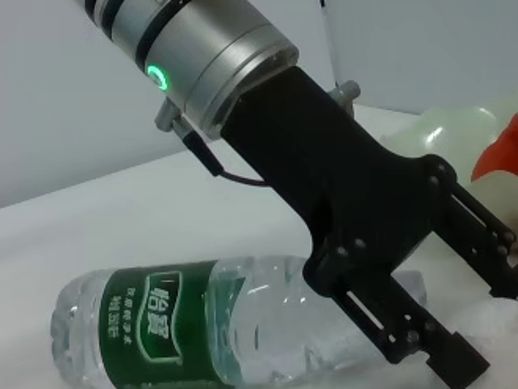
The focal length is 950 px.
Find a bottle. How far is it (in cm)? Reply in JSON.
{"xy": [227, 323], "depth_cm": 42.8}
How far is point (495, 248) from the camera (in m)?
0.384
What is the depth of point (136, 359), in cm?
43.6
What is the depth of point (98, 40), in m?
0.912
